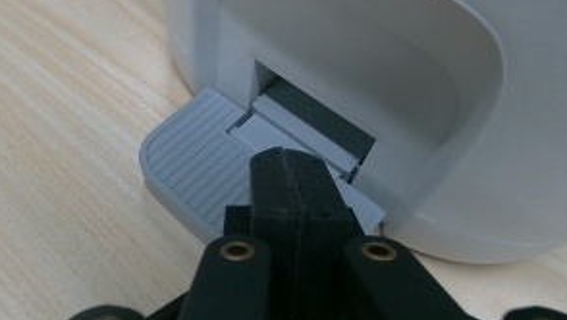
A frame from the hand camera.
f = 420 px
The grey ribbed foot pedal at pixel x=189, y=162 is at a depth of 121 millimetres.
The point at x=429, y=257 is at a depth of 130 millimetres.
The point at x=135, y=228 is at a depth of 117 millimetres.
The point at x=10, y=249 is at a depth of 106 millimetres.
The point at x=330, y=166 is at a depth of 129 millimetres.
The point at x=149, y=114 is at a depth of 143 millimetres.
